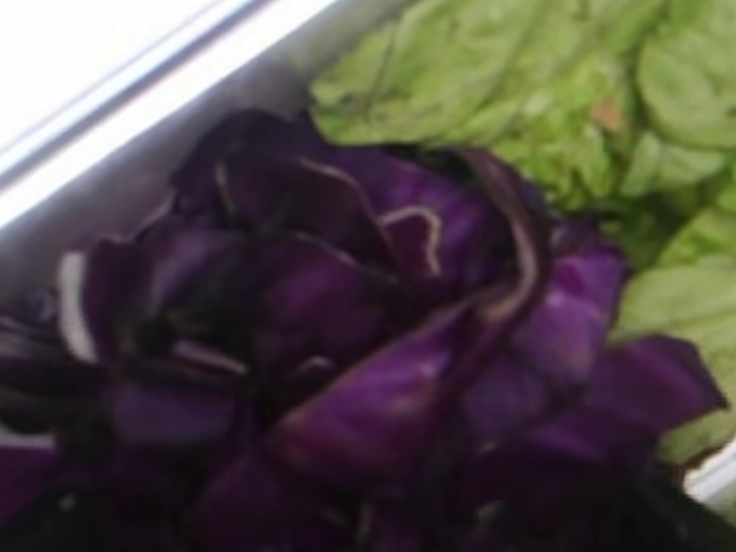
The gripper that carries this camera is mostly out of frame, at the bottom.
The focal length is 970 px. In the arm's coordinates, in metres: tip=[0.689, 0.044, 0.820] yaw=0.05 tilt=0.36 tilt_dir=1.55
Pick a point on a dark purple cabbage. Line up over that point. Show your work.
Dark purple cabbage: at (353, 353)
Spot straight below the gripper: (361, 545)
Error right in the image ≈ -0.001 m
Error up in the image ≈ 0.025 m
Image right, in the arm's axes = (cos(yaw), sin(yaw)) = (cos(0.05), sin(0.05)) = (0.999, 0.050)
Image up, in the arm's axes = (-sin(yaw), cos(yaw)) = (-0.050, 0.999)
Move = error right * image right + error up * image up = -0.001 * (0.999, 0.050) + 0.025 * (-0.050, 0.999) = (-0.002, 0.025) m
Goal = tip + move = (0.689, 0.044) + (-0.002, 0.025) = (0.687, 0.069) m
Distance to move = sqrt((-0.002)^2 + 0.025^2) = 0.025 m
Already lined up (within 0.02 m)? 0.025 >= 0.02, so no
